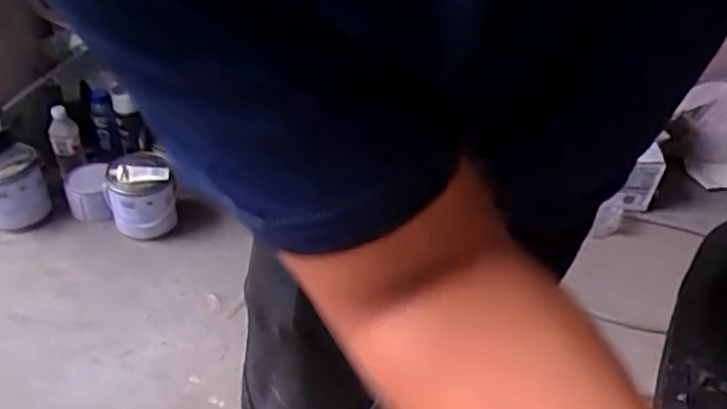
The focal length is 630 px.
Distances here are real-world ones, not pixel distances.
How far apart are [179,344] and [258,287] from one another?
2.626 feet

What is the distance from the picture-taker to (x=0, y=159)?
1.509 metres

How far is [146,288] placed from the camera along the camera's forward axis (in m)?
1.431

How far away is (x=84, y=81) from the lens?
1693mm

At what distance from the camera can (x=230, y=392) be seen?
48.26 inches

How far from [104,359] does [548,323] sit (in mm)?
1202

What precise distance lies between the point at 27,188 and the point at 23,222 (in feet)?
0.281

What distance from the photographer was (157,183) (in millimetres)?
1502

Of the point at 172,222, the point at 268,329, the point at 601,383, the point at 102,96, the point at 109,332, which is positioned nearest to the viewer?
the point at 601,383

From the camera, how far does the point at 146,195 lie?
58.45 inches

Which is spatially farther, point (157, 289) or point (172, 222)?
point (172, 222)

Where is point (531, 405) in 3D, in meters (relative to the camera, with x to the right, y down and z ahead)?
(0.064, 0.076, 0.240)

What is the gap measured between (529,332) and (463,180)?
2.79 inches

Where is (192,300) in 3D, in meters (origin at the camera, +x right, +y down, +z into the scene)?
(-0.363, 0.204, 1.339)

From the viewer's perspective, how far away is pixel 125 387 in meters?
1.245

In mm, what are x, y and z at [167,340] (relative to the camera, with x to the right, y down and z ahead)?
(-395, 274, 1276)

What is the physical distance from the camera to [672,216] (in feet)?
6.105

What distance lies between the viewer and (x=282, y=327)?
0.552m

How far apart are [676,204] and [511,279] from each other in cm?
183.4

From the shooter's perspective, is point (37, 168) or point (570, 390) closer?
point (570, 390)

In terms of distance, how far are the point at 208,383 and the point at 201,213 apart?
0.491 m

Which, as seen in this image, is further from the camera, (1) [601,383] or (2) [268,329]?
(2) [268,329]

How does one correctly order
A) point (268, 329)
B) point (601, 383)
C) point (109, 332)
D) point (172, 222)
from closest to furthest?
point (601, 383) < point (268, 329) < point (109, 332) < point (172, 222)
